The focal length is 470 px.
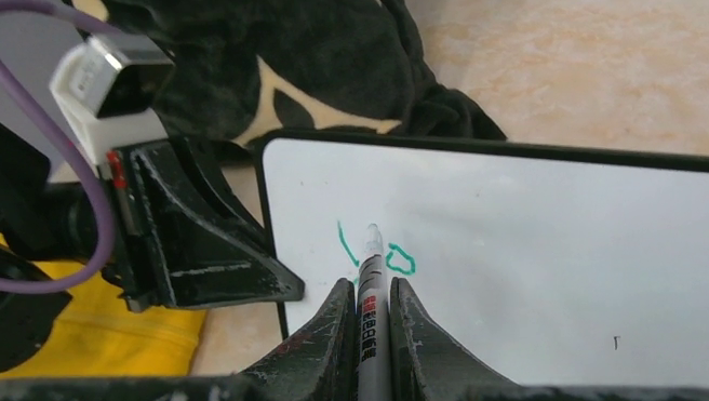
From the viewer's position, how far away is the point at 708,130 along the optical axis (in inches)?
14.62

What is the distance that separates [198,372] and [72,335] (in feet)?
0.406

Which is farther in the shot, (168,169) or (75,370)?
(75,370)

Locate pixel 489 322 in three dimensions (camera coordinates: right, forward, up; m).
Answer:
(0.066, 0.220, -0.059)

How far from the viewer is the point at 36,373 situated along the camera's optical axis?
0.410 m

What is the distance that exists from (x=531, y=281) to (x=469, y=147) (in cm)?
6.6

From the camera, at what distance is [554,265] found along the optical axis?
19.1 cm

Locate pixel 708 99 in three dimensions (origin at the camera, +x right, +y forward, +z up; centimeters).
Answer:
(31.0, 38.7, 8.8)

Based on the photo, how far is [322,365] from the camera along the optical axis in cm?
7.8

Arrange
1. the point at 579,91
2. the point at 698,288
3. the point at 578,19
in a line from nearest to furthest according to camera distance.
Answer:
the point at 698,288
the point at 579,91
the point at 578,19

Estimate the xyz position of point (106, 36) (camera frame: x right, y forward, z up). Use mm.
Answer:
(-133, 265, 88)

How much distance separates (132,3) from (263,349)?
11.57 inches

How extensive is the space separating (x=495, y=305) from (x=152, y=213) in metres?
0.198

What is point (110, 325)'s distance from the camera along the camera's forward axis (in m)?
0.418

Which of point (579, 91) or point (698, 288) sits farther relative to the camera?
point (579, 91)

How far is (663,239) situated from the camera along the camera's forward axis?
0.536 ft

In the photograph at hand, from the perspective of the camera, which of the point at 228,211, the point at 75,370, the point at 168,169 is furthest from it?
the point at 75,370

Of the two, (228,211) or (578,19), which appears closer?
(228,211)

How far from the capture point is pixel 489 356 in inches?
8.97

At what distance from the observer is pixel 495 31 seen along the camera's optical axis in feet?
1.721

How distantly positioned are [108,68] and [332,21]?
20.6cm

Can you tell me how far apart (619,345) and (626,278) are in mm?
33

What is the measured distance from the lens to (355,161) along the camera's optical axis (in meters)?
0.230
